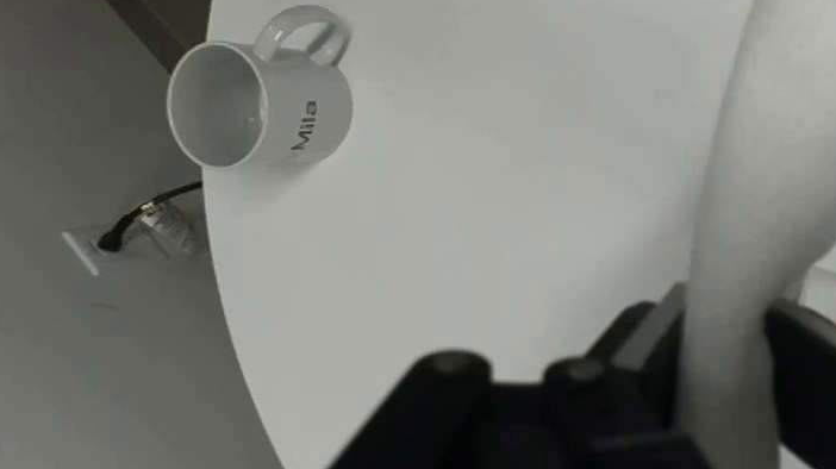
Before I do anything, I need to know how wide the white mug is. Answer in cm. Digits only.
Answer:
12.1
